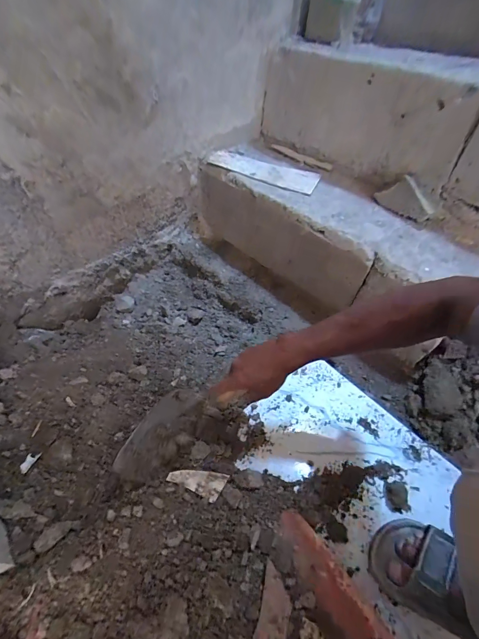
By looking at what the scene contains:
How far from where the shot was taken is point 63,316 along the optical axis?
2.837ft

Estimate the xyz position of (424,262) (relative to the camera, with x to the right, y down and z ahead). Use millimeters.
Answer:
(396, -122, 657)

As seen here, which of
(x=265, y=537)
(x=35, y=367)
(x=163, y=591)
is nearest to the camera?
(x=163, y=591)

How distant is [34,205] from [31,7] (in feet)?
1.09

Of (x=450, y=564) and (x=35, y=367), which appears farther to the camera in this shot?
(x=35, y=367)

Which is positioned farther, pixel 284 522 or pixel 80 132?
pixel 80 132

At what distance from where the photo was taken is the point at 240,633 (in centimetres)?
36.2

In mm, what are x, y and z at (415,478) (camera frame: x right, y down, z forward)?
(313, 282, 544)

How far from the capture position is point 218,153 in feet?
3.05

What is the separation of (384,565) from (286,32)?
1.16 m

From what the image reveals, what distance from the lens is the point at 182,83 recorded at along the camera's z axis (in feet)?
2.76

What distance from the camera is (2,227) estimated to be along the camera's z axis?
0.67 metres

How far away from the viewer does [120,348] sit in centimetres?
79.7

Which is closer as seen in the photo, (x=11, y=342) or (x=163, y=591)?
(x=163, y=591)

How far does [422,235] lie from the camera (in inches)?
28.41

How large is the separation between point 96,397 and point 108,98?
0.66m

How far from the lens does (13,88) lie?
545 mm

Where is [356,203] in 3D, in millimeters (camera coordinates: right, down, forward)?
(308, -307, 807)

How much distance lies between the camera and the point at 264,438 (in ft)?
1.86

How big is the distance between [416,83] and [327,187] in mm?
300

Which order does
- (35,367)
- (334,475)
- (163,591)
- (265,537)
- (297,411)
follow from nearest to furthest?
(163,591), (265,537), (334,475), (297,411), (35,367)

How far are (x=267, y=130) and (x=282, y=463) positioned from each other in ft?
3.26

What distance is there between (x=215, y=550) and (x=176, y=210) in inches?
34.01
